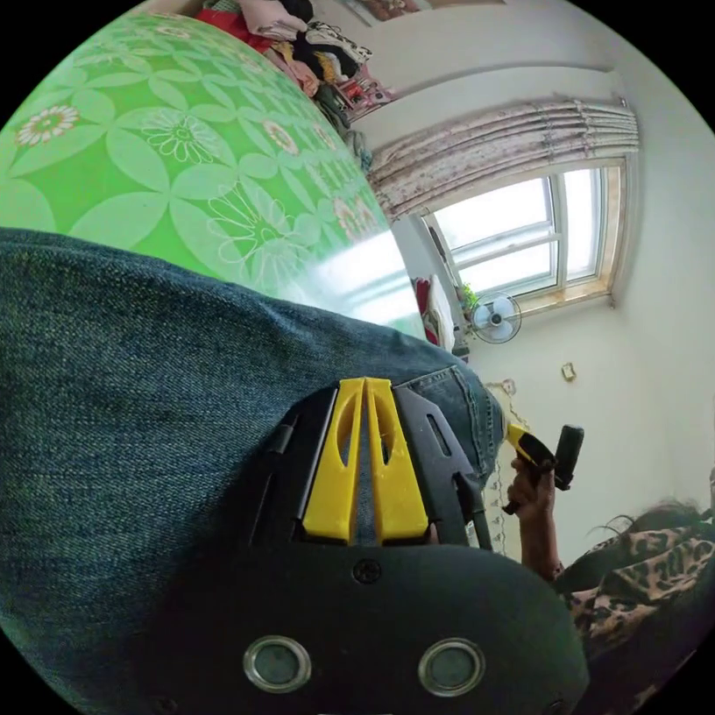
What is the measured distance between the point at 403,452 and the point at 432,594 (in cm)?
4.8

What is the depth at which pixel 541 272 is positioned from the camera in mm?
2652

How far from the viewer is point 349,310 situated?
0.27 m

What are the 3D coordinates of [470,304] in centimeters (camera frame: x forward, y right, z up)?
(280.3, 137.8, 66.9)

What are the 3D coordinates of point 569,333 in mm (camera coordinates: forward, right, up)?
(2570, 2818, 402)

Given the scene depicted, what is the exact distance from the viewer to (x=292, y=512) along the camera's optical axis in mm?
61

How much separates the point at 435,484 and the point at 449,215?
2752 mm

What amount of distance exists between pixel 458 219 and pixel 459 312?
3.681 feet

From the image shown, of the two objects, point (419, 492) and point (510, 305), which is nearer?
point (419, 492)

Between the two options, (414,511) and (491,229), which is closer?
(414,511)

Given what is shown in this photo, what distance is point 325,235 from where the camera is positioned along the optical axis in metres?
0.27

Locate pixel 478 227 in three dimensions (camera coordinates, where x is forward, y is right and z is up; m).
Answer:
(2.288, 1.294, 1.429)

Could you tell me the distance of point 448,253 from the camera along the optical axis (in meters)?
2.49

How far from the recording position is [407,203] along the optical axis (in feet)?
5.69

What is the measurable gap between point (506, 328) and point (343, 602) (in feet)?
9.29

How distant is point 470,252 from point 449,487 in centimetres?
302.6

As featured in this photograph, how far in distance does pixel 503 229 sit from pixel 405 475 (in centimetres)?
309.1

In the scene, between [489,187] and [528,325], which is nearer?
[489,187]

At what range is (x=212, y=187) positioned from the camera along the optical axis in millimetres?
134

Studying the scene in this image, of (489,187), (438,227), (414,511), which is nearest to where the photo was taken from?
(414,511)

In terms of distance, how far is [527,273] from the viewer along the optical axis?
2693 millimetres

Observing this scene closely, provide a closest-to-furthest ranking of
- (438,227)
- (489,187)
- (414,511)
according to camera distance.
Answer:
(414,511) → (489,187) → (438,227)

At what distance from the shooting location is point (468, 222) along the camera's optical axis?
224.3 centimetres
